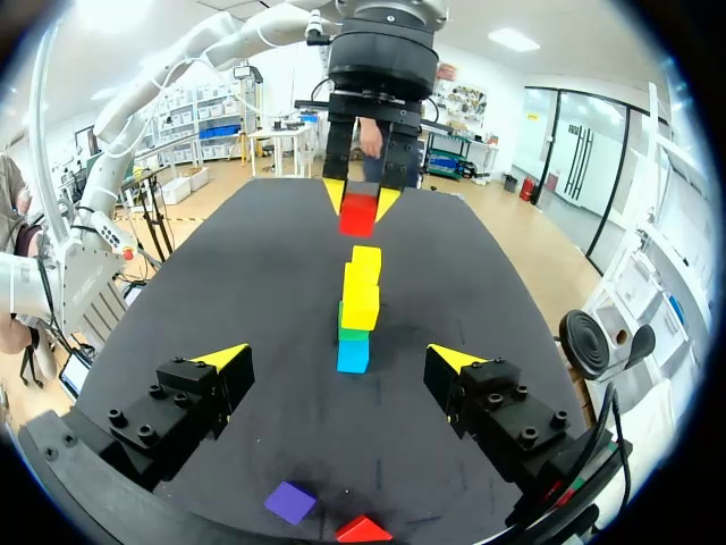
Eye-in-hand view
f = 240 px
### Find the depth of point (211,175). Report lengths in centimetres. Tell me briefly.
Seen from the camera, point (211,175) lies at a depth of 313.3 centimetres.

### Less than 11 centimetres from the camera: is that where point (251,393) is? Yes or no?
No

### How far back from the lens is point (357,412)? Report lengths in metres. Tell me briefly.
The distance from the camera to point (357,412) is 0.202 metres.

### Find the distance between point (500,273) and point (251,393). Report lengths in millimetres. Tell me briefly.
A string stretched from point (500,273) to point (251,393) would measure 451 millimetres.

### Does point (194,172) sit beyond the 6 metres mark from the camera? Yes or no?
No

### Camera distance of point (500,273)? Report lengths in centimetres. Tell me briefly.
Measured from the camera, point (500,273) is 39.4 centimetres away.

